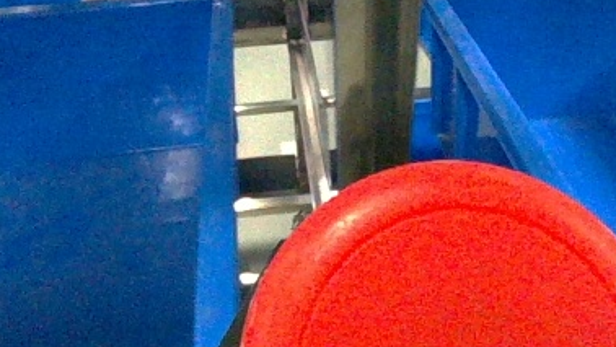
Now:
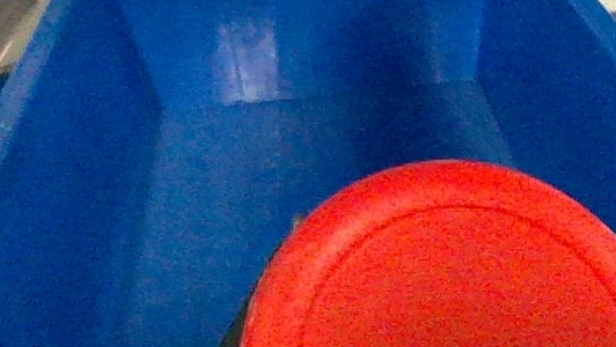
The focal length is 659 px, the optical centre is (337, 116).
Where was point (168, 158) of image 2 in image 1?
out of view
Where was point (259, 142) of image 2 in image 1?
[20, 194]
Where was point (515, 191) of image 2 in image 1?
on the gripper
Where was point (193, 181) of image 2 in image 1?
out of view
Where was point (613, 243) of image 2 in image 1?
on the gripper
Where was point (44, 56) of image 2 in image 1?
out of view
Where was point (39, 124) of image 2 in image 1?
out of view
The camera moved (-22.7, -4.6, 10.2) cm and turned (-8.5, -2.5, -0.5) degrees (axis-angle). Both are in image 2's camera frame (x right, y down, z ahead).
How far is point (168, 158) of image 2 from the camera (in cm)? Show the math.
Match in image 1: out of view, so can't triangulate
Estimated depth ~ 58.1 cm
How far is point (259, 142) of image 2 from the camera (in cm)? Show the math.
Match in image 1: (20, 194)
Lens distortion: small
With the camera's turn undone = (20, 194) rotated by (8.5, 2.5, 0.5) degrees = (56, 93)
Shift in x = 56 - 259 = -203 px
Pixels from centre = 56 - 337 = -281 px
Depth = (focal length * move right - pixels from centre * move ahead) / shift = (659 * (-22.7) - (-281) * 10.2) / (-203) = (-14959.3 - (-2866.2)) / (-203) = -12093.1 / (-203) = 59.6 cm
